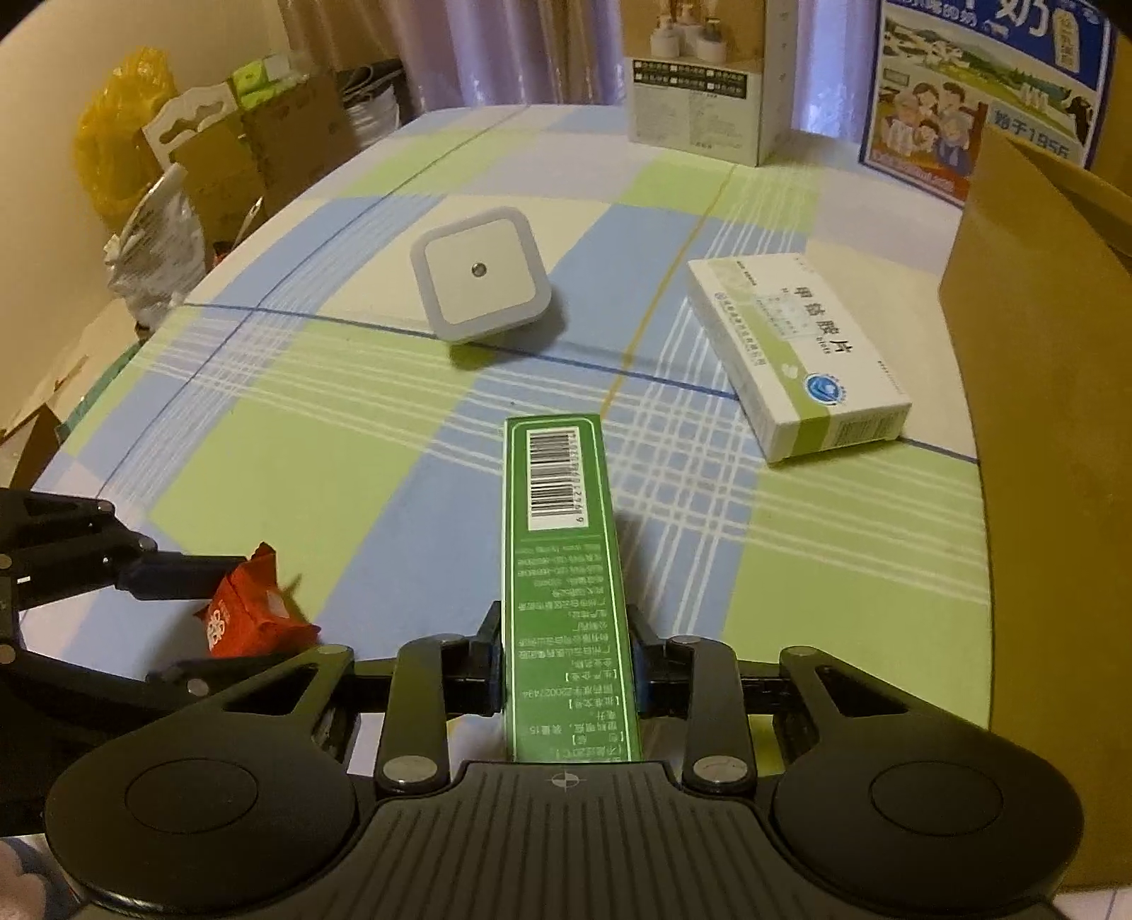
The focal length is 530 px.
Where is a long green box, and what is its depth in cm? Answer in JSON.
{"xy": [572, 700], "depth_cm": 10.0}
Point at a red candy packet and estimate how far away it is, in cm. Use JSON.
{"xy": [245, 618], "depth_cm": 15.7}
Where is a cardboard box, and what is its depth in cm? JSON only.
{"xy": [729, 107], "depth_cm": 35.4}
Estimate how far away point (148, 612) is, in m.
0.200
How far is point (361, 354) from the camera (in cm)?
28.8
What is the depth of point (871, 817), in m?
0.044
